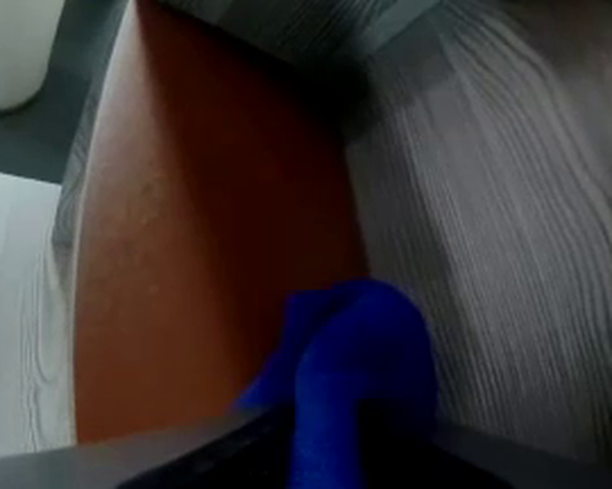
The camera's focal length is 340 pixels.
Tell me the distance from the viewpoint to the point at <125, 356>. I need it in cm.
around 9.4 cm
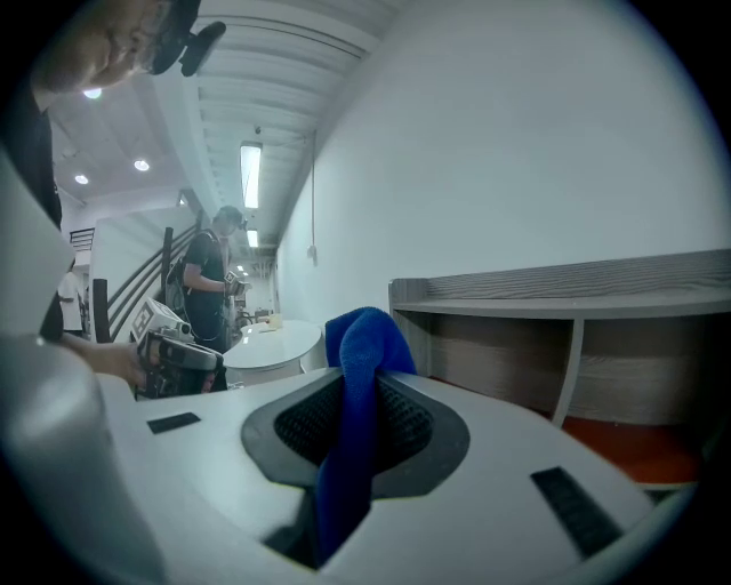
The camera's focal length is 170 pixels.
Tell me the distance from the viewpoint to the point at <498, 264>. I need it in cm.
around 28.2 cm
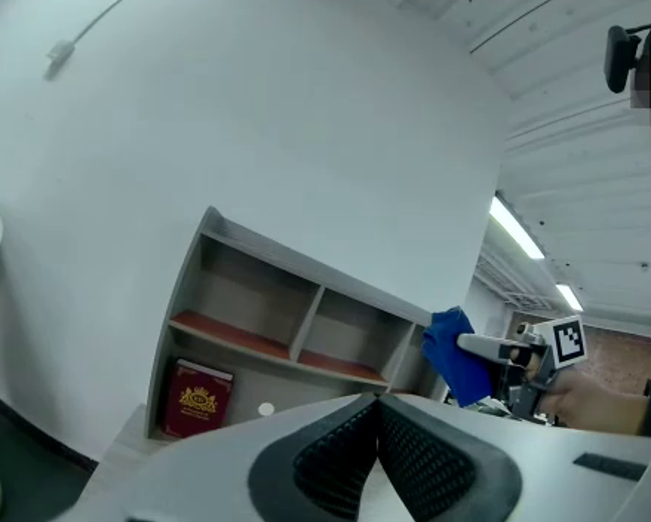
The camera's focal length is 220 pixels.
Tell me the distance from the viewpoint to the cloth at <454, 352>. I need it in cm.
around 25.6 cm
